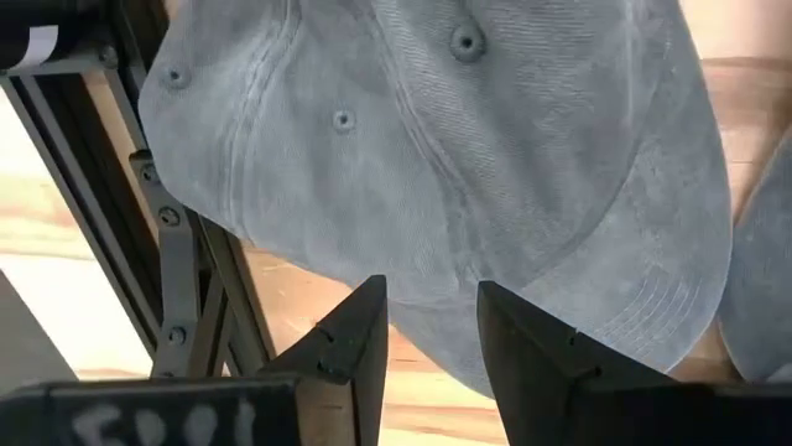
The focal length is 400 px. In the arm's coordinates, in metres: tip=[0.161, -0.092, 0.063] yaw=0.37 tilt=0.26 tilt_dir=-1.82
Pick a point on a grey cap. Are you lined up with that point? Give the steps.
Grey cap: at (755, 315)
Spot straight below the gripper: (447, 196)
Gap right in the image ≈ 0.132 m
Gap up in the image ≈ -0.045 m
Image right, in the arm's axes = (cos(yaw), sin(yaw)) = (cos(0.37), sin(0.37)) = (0.932, 0.362)
Image up, in the arm's axes = (-sin(yaw), cos(yaw)) = (-0.362, 0.932)
Move = gap right × image right + gap up × image up = 0.132 × (0.932, 0.362) + (-0.045) × (-0.362, 0.932) = (0.139, 0.006) m
Target = tip + move = (0.161, -0.092) + (0.139, 0.006) = (0.300, -0.086) m
Length of the move = √(0.139² + 0.006²) = 0.139 m
Lined up (within 0.02 m)? 0.139 ≥ 0.02, so no
